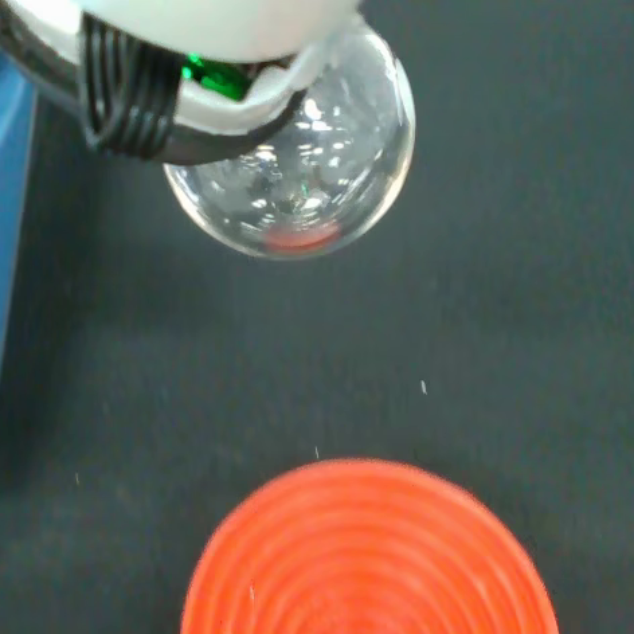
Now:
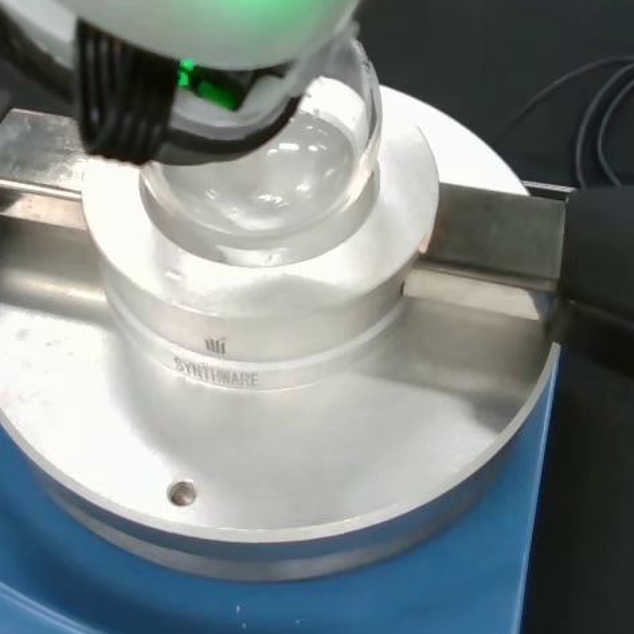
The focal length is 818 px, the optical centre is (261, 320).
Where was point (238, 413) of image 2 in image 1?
out of view
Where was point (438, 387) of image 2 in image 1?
out of view
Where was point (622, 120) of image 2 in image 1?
out of view
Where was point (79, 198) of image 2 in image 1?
out of view
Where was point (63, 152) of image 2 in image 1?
out of view
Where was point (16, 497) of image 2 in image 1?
out of view
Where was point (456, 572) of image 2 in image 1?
out of view
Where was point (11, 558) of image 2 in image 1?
out of view
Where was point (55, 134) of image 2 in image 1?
out of view
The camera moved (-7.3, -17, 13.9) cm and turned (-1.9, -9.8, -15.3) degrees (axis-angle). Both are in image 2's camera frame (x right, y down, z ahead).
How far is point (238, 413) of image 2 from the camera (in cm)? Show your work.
Same point in image 1: out of view, so can't triangulate
Estimated depth ≈ 17.9 cm
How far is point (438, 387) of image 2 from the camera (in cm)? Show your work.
Same point in image 1: out of view, so can't triangulate
Estimated depth ≈ 18.2 cm
